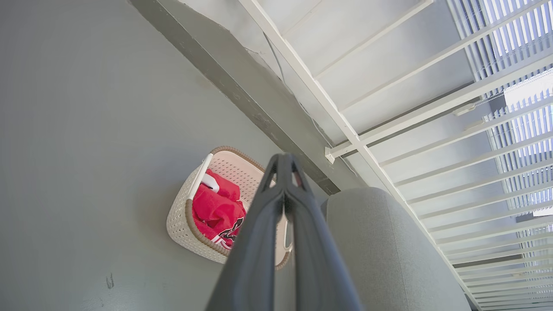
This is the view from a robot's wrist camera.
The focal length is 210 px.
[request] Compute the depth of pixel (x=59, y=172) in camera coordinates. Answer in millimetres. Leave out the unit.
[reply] 364
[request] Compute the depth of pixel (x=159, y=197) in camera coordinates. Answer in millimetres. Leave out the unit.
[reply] 479
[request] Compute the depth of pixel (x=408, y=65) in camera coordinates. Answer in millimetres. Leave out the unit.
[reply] 984
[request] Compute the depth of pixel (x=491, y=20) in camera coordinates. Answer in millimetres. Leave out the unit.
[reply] 660
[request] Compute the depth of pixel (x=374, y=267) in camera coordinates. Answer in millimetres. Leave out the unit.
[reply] 562
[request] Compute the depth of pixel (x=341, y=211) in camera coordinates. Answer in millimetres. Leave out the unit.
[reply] 761
